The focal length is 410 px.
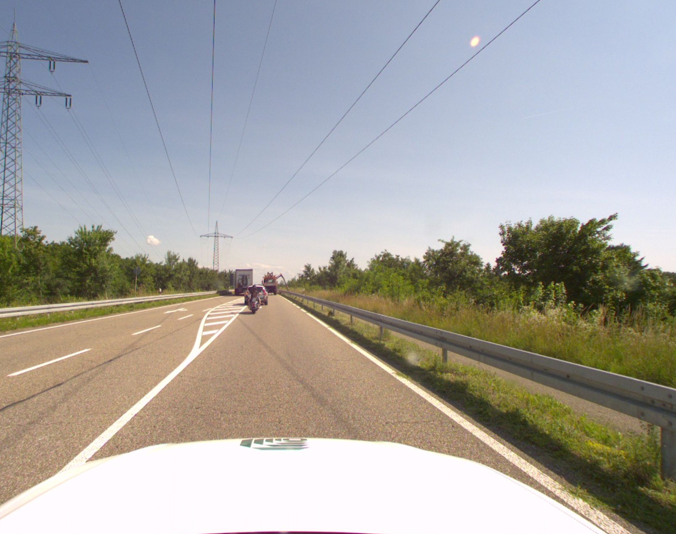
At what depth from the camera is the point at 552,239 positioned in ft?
76.2

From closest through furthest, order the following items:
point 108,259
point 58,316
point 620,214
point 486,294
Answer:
point 58,316 → point 620,214 → point 108,259 → point 486,294

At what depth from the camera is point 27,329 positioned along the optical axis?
12.8 meters

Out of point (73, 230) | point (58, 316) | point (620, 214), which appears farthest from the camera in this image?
point (73, 230)

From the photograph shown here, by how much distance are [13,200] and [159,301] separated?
30997 millimetres

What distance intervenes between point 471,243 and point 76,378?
3749cm

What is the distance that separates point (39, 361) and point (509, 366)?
842 centimetres

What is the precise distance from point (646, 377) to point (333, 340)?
6404 mm

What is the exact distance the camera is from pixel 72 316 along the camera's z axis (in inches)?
648

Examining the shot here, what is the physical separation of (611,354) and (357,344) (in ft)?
16.5

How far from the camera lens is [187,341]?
35.5 ft

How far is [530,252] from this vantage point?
87.4ft

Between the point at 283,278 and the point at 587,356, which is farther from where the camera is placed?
the point at 283,278

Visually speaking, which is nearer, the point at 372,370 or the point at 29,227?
the point at 372,370

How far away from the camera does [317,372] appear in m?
7.21

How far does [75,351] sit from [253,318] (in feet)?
33.5

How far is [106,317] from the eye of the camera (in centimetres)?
1832

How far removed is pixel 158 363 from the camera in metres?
7.64

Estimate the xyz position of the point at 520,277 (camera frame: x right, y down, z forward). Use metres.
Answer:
(10.76, 0.71, 27.42)

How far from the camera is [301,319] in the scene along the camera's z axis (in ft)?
58.8

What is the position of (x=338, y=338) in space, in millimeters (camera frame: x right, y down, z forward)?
(-87, 2034, 11772)

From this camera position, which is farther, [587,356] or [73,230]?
[73,230]

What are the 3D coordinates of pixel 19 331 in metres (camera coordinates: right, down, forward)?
(-10.90, 2.17, 12.32)
